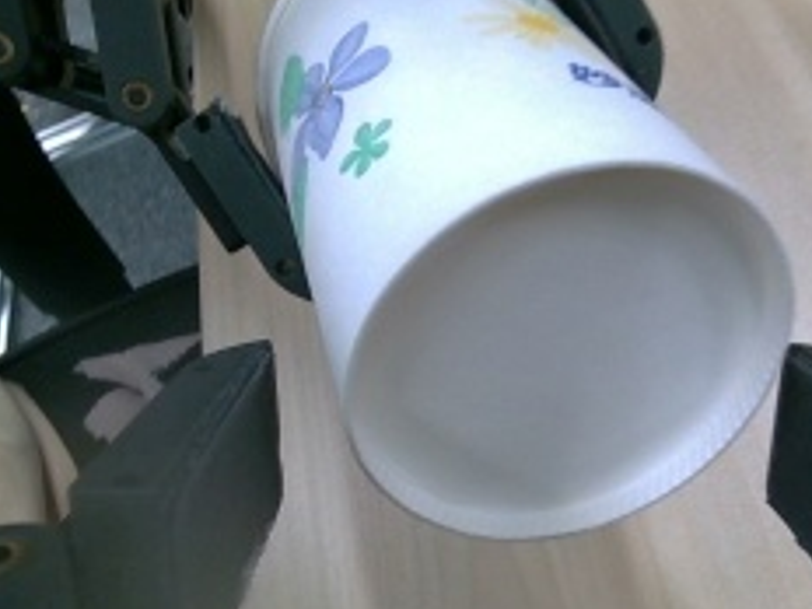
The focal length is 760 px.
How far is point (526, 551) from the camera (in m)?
0.18
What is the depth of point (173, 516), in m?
0.07
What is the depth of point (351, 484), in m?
0.20
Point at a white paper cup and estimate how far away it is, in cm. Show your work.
Position in the image: (547, 267)
Opposite edges: (337, 377), (634, 90)
Size in the image = sqrt((634 - 337)^2 + (377 - 90)^2) = 413 px
Physical size: about 4.6 cm
Distance from the camera = focal length * physical size / size in the image = 760 * 4.6 / 413 = 8.5 cm
